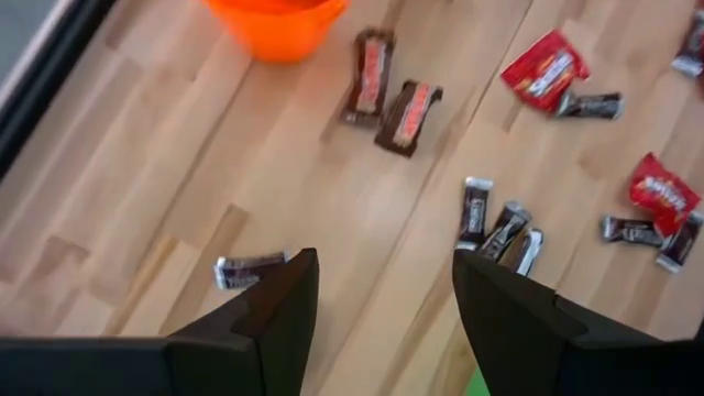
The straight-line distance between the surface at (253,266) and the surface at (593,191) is 38 centimeters.
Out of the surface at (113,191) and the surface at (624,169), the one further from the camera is the surface at (624,169).
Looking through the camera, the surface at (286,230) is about 35 centimeters away.
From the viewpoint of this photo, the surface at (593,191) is 40 centimeters away.
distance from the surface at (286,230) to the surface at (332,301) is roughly 9 centimeters
